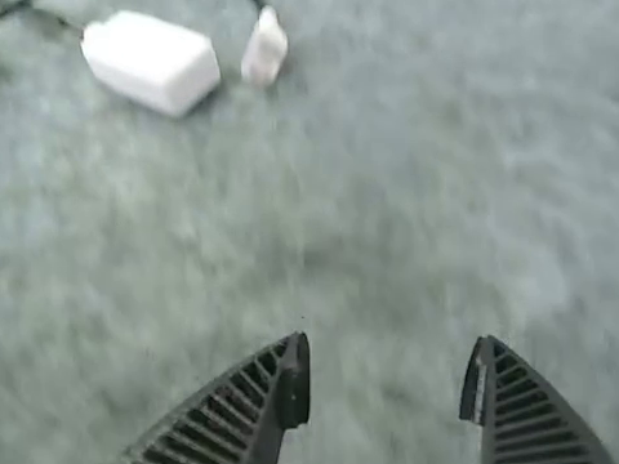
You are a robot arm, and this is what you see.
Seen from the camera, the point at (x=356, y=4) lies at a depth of 27 centimetres.
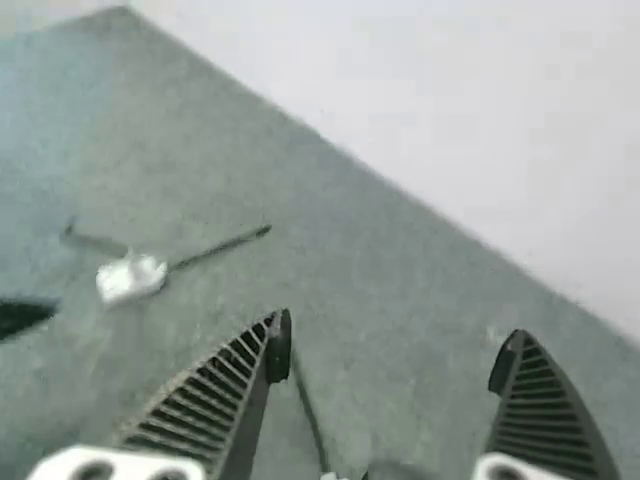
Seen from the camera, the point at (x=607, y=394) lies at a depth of 46 centimetres.
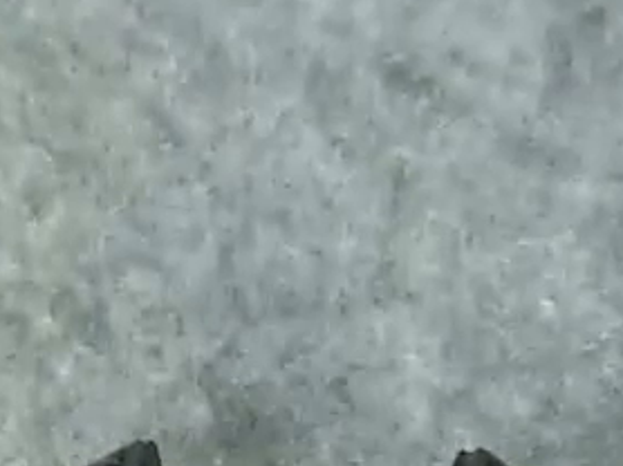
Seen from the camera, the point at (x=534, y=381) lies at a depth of 14 centimetres.
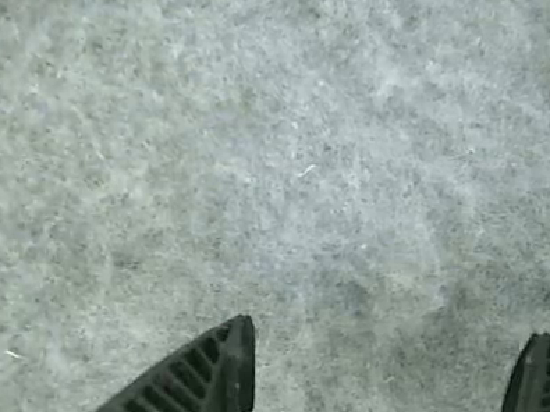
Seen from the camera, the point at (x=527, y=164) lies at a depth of 18 centimetres.
